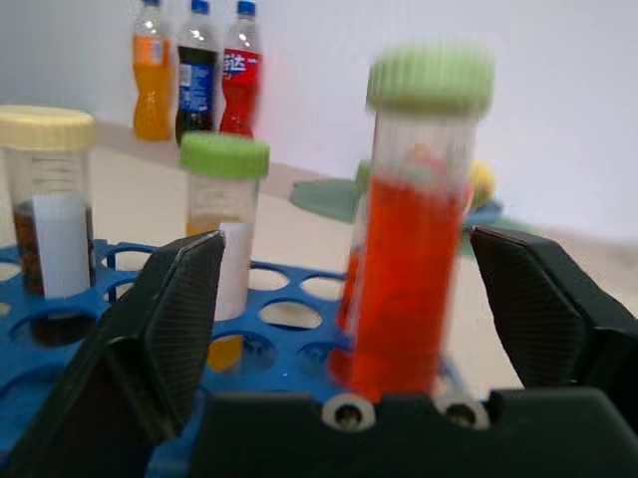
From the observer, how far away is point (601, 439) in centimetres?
4.6

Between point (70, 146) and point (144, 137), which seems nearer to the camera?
point (70, 146)

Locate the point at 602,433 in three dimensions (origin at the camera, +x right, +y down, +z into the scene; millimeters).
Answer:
(34, 23, 46)

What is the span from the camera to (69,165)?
153 millimetres

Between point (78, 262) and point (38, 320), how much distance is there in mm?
27

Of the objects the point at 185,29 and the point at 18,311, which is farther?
the point at 185,29

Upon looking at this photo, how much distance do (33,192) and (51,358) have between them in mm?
65

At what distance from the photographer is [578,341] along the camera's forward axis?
0.205ft

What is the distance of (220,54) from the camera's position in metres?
0.718

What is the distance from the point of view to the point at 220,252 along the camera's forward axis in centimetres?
10.5

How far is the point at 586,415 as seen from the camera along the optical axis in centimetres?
4.8

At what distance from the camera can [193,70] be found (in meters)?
0.699

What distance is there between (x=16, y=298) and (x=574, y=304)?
0.635 ft

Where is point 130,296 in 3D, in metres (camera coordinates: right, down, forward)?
(-0.032, 0.010, 0.068)

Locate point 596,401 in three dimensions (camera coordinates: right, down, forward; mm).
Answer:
(36, 21, 50)

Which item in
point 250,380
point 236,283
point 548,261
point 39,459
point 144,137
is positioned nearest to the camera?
point 39,459

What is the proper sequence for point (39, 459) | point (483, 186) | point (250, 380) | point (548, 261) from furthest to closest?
1. point (483, 186)
2. point (250, 380)
3. point (548, 261)
4. point (39, 459)

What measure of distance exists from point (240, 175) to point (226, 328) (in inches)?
2.49

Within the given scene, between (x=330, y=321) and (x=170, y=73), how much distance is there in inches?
29.17

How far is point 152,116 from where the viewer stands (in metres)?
0.767

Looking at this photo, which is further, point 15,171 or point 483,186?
point 483,186

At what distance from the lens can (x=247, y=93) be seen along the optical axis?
2.282 ft
